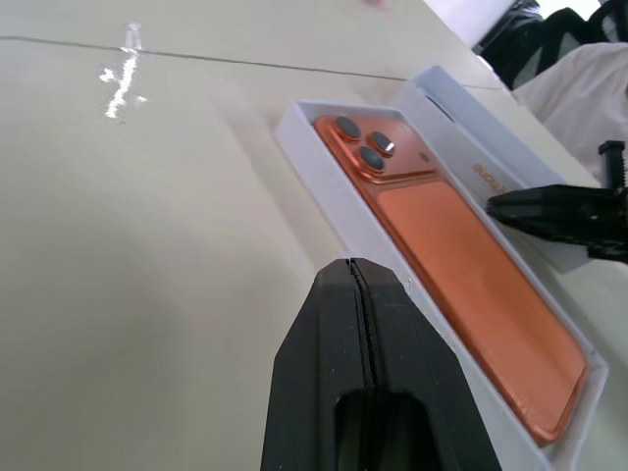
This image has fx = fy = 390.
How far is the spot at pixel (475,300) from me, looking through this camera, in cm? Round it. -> Roughly 16 cm.
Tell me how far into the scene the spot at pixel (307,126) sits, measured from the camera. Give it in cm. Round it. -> Somewhere near 17 cm.
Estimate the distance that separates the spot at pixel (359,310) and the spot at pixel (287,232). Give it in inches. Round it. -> ~3 in
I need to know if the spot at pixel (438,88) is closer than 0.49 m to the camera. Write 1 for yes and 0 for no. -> 1
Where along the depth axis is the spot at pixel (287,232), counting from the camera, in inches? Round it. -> About 6 in.
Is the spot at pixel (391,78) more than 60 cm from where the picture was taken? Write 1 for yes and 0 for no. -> 0
